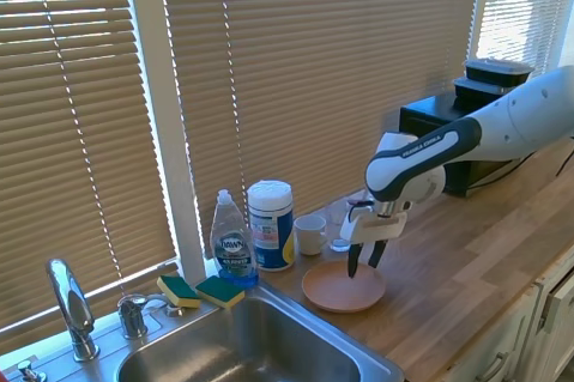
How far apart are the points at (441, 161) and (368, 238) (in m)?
0.305
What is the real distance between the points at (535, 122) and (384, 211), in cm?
38.5
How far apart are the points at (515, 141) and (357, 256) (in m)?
0.442
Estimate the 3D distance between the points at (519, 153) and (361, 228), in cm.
36.6
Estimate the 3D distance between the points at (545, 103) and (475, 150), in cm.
12.7
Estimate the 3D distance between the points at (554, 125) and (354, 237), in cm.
45.6
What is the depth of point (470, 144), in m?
0.809
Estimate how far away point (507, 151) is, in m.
0.811
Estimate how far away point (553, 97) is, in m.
0.729
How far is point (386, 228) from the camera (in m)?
1.132
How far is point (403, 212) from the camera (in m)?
1.137
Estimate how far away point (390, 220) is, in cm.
113.5
